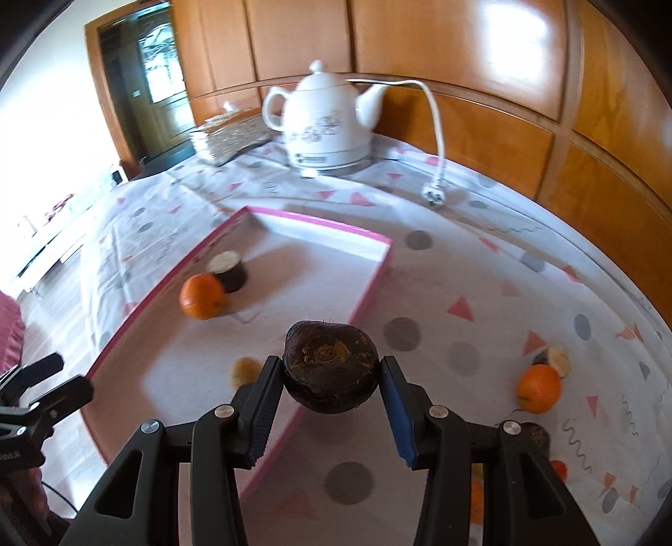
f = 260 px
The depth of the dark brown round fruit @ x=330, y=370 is 105 mm.
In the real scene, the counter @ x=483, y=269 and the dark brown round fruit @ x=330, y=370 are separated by 214 mm, point to point.
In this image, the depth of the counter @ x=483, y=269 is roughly 235 mm.
